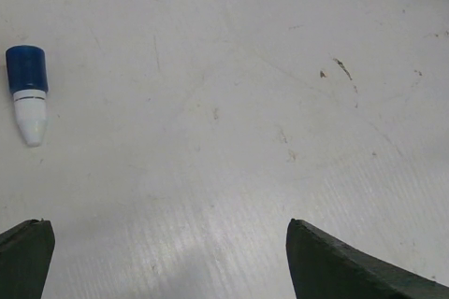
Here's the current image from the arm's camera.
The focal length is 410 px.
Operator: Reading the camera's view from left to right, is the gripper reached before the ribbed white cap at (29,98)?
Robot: no
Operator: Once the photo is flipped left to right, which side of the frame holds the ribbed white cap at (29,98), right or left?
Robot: right
